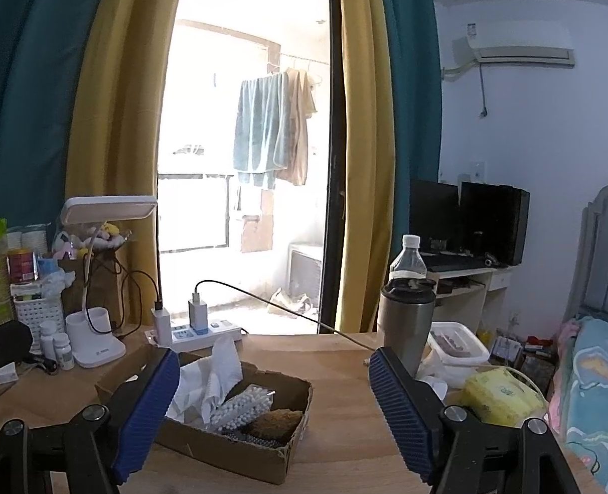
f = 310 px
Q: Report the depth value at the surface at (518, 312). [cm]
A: I'd say 170.9 centimetres.
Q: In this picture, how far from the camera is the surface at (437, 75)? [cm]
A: 148.2 centimetres from the camera.
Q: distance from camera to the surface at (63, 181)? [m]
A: Maybe 0.597 metres.
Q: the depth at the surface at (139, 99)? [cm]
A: The surface at (139, 99) sits about 59.8 centimetres away.
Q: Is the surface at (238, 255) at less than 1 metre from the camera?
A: no
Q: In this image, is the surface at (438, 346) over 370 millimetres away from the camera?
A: yes
